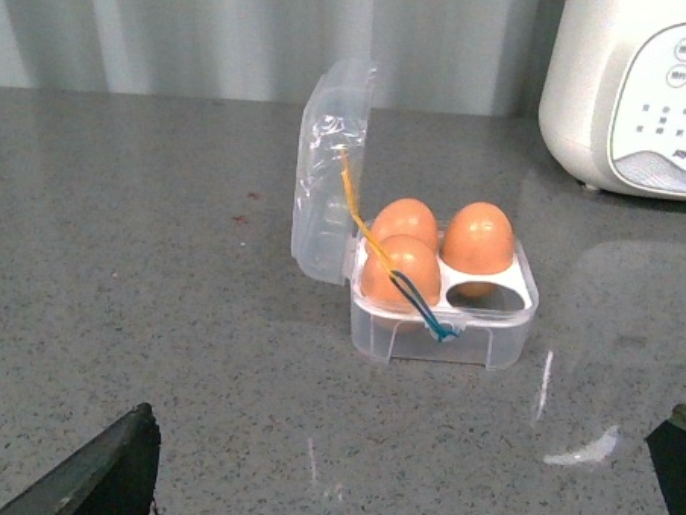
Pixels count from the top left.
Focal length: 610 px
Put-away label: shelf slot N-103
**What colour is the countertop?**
The countertop is speckled grey.

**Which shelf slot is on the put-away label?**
The label gives shelf slot N-103.

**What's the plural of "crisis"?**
Crises

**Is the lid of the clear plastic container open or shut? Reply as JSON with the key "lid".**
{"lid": "open"}

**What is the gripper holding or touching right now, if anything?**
Nothing

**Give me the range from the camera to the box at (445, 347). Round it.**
About 12 inches.

